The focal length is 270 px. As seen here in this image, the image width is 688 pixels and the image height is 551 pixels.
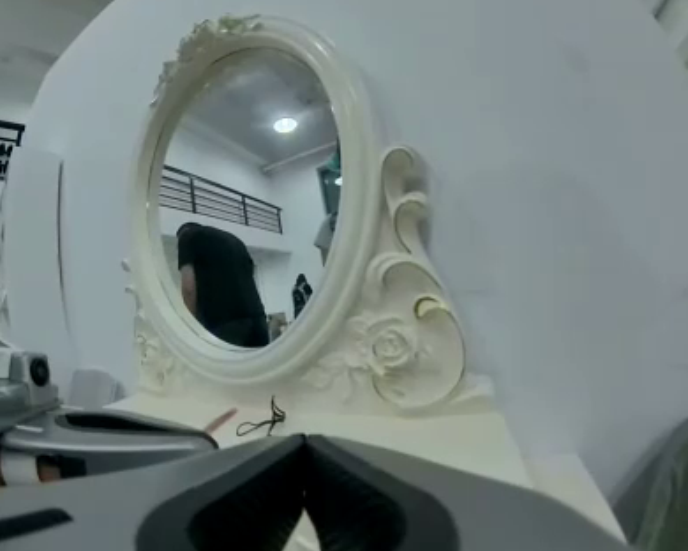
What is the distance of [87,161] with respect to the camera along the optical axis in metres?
0.682

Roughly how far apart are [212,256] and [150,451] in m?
0.427

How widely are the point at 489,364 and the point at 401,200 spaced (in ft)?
0.746

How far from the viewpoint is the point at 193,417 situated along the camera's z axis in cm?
35.6

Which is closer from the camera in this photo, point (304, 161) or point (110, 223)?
point (304, 161)

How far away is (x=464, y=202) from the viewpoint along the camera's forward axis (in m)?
0.322

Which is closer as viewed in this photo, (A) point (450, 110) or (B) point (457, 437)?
(B) point (457, 437)

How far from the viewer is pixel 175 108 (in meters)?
0.471

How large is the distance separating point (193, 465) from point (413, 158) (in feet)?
1.088

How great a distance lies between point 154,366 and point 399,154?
58.6 cm

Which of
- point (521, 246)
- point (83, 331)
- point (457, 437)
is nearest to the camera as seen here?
point (457, 437)

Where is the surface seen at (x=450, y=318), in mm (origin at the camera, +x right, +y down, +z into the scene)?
(118, 46, 285)

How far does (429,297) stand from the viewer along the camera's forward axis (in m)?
0.297

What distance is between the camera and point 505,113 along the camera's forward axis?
11.90 inches

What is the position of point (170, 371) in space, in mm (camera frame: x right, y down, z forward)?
(-349, 191, 446)

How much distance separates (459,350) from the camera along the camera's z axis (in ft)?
0.925

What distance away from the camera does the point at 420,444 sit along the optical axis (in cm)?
24.8

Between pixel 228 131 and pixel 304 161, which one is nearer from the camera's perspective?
pixel 304 161

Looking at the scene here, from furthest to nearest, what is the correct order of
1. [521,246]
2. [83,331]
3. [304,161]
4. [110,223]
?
[83,331], [110,223], [304,161], [521,246]

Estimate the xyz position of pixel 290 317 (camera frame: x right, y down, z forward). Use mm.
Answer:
(-81, 63, 392)

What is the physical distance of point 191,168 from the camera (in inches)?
19.22

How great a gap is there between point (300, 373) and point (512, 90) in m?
0.483

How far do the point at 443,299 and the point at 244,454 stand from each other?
0.852 feet
